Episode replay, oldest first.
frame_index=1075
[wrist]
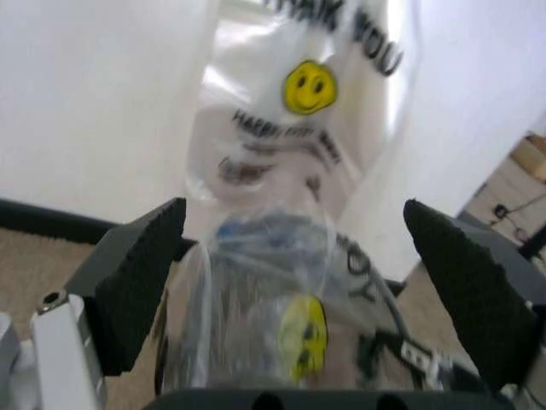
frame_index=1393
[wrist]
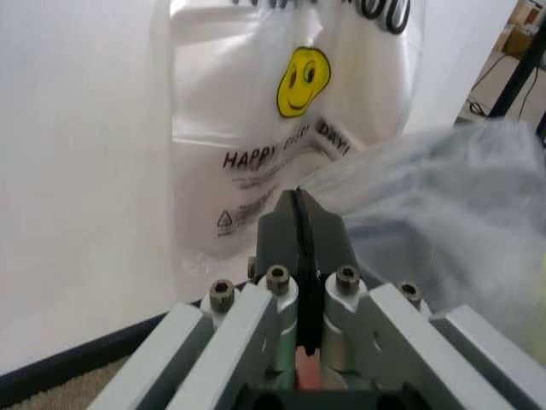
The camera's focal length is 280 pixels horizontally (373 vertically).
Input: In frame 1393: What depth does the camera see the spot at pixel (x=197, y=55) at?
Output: Roughly 24.7 cm
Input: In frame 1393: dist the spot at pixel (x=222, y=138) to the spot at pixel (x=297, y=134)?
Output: Roughly 11.8 cm
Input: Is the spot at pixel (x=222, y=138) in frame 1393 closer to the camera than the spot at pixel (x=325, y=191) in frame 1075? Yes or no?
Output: Yes
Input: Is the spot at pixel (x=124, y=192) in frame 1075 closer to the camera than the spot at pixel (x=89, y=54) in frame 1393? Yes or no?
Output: No
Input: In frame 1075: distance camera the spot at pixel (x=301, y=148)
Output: Roughly 47.6 cm
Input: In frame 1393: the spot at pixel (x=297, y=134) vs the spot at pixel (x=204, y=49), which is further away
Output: The spot at pixel (x=297, y=134)
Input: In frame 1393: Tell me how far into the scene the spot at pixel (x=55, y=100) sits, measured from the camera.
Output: Roughly 23.6 cm
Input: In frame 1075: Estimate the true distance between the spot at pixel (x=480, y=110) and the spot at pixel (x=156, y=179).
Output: Roughly 60.7 cm
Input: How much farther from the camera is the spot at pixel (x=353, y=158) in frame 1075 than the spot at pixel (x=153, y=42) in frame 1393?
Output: 17.3 cm
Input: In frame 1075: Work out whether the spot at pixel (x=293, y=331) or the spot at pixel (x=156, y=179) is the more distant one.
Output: The spot at pixel (x=156, y=179)
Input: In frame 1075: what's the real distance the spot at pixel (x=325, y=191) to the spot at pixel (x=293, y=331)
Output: Roughly 24.2 cm
